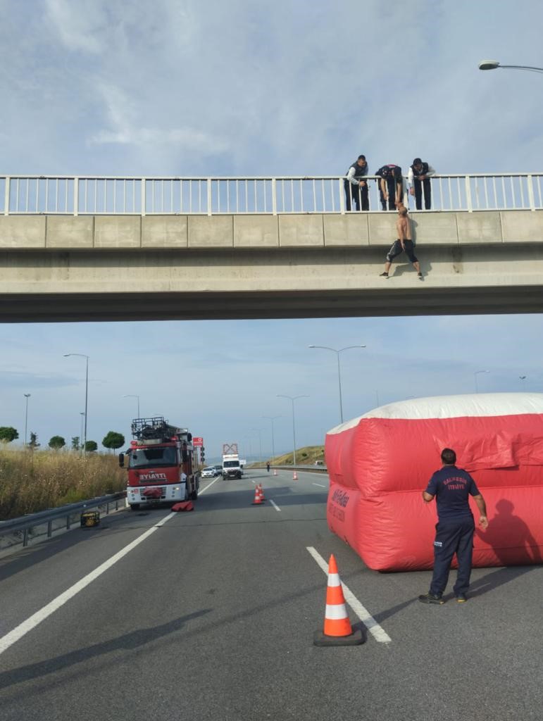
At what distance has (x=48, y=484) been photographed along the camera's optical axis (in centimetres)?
1939

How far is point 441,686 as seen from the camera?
167 inches

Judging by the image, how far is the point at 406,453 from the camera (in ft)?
28.2

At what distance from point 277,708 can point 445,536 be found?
11.1 ft

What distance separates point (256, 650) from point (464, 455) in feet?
15.2

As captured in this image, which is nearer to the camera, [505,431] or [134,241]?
[505,431]

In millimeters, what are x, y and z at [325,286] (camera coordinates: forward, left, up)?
(13211, -1174, 1609)

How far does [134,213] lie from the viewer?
13211 mm

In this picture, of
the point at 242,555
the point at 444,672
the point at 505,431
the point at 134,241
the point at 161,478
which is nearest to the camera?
the point at 444,672

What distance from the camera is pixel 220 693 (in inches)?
167

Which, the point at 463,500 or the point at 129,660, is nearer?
the point at 129,660

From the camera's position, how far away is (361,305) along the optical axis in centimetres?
1468

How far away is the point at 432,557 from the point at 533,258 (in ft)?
26.0

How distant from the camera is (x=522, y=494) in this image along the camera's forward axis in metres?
8.65

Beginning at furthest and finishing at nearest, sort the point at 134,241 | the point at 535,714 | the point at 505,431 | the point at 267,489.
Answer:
the point at 267,489 > the point at 134,241 > the point at 505,431 > the point at 535,714

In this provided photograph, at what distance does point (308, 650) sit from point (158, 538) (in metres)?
8.48

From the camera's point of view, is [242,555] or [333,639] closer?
[333,639]

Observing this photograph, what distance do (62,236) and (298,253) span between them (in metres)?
5.01

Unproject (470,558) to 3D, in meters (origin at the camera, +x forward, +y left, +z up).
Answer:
(6.80, -2.22, -2.21)

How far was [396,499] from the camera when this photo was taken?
334 inches

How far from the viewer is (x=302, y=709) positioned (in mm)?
3943

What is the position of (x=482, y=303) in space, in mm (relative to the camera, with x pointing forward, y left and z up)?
(14969, -5167, 1391)

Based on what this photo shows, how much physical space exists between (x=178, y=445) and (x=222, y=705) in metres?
19.0
